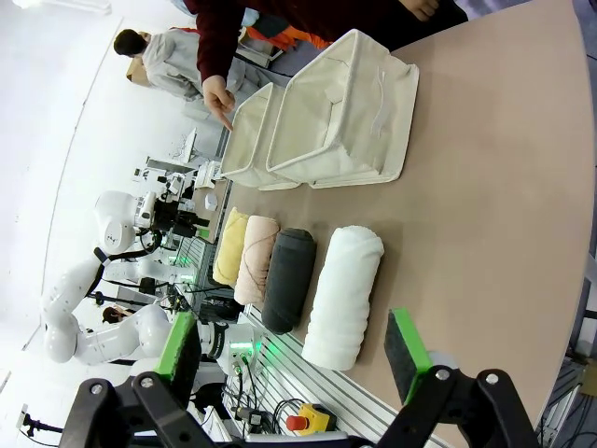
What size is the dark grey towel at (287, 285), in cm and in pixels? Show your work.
Physical size ~ 20.9 cm
Edges: (277, 333), (299, 229)
Apparent size = sqrt((299 - 277)**2 + (333 - 229)**2) = 106 px
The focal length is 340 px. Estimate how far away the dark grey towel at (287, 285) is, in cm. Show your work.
Depth = focal length * physical size / apparent size = 340 * 20.9 / 106 = 67.0 cm
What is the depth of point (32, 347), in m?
3.532
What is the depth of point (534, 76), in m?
0.326
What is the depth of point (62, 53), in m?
3.710
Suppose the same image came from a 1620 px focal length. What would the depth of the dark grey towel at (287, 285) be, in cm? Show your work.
Depth = focal length * physical size / apparent size = 1620 * 20.9 / 106 = 319.4 cm
